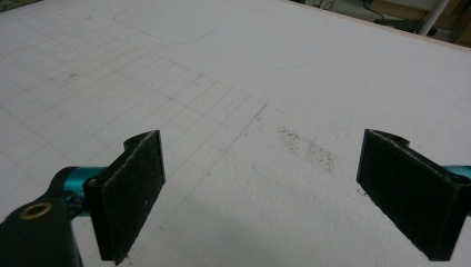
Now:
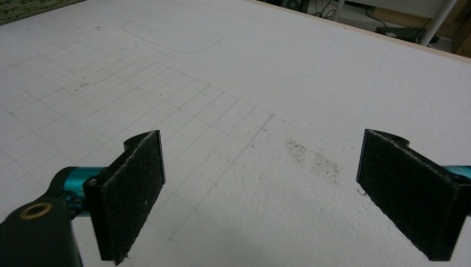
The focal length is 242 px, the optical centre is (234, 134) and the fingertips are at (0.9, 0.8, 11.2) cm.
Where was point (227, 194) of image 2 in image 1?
[219, 183]
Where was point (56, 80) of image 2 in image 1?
[45, 71]
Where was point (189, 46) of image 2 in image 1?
[182, 36]
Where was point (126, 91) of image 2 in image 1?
[117, 82]
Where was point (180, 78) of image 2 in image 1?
[173, 68]
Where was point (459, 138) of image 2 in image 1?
[455, 126]
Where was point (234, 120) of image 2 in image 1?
[227, 110]
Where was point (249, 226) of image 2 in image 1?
[241, 214]
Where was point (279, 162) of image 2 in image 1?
[272, 151]
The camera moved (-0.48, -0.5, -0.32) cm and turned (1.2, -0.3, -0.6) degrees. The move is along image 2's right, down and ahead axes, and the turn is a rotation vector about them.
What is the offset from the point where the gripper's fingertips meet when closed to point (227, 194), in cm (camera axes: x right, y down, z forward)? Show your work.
In image 1: (219, 183)
Lens distortion: small
Corrected for the turn = (219, 183) rotated by (-1.2, 0.3, 0.6) degrees = (220, 188)
Parallax in x = 220 - 227 = -7 px, too small to triangulate
Estimated depth: about 17.2 cm
Right of the camera = (x - centre x) * depth / focal length = (227 - 234) * 17.2 / 242 = -0.5 cm
Down from the camera = (y - centre y) * depth / focal length = (194 - 134) * 17.2 / 242 = 4.3 cm
From the fingertips = (right, down, depth) - fingertips = (-0.5, 4.3, 17.2) - (0.9, 0.8, 11.2) = (-1.4, 3.5, 6.0) cm
Between the fingers? no
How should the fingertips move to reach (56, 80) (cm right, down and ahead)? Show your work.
In image 1: (45, 71)
Lens distortion: small
Corrected for the turn = (45, 71) rotated by (-1.2, 0.3, 0.6) degrees = (49, 75)
Parallax in x = 49 - 56 = -7 px, too small to triangulate
Estimated depth: about 25.0 cm
Right of the camera: about -18.7 cm
Down from the camera: about -5.6 cm
From the fingertips = (right, down, depth) - fingertips = (-18.7, -5.6, 25.0) - (0.9, 0.8, 11.2) = (-19.6, -6.4, 13.8) cm
Between the fingers? no
